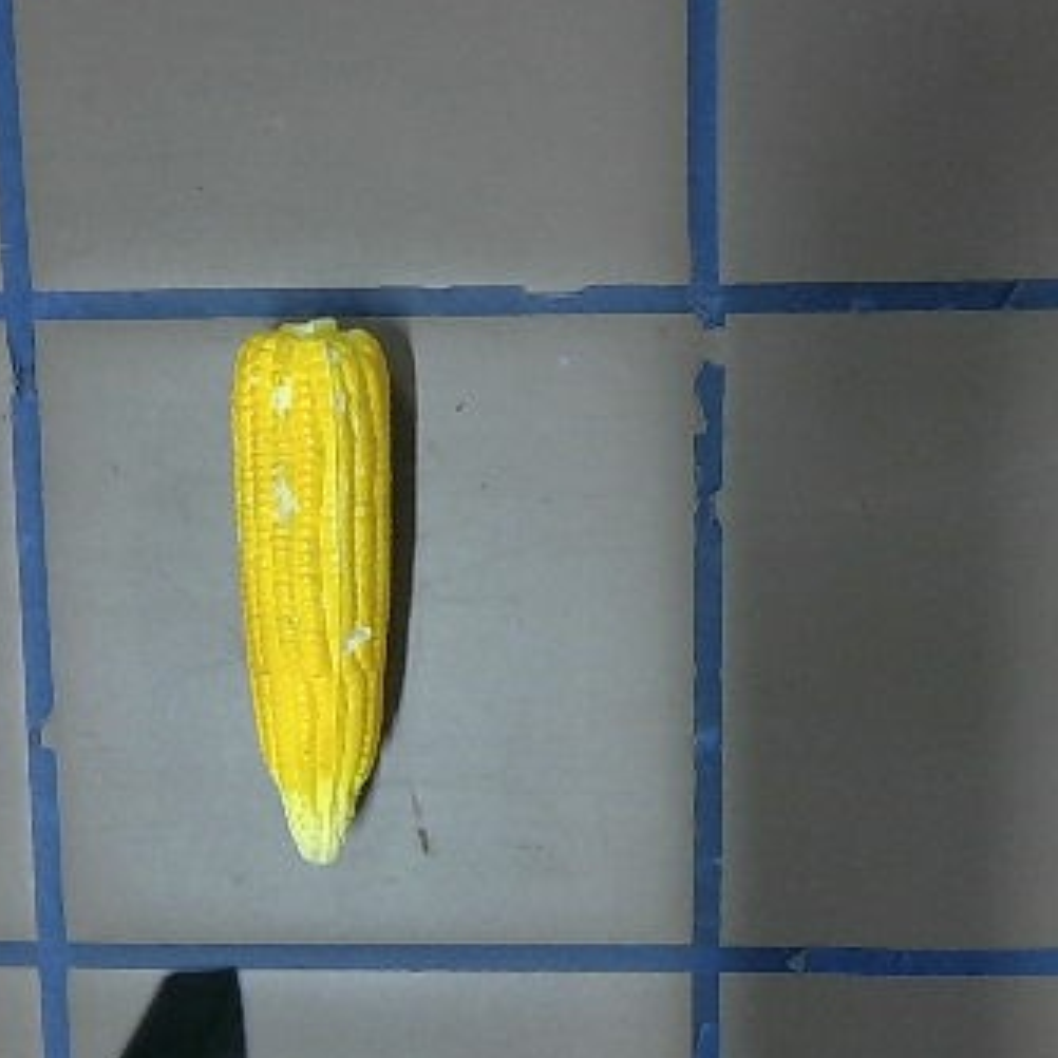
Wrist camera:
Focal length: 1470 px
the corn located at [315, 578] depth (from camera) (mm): 472
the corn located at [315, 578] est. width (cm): 4.7
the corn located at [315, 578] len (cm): 18.2
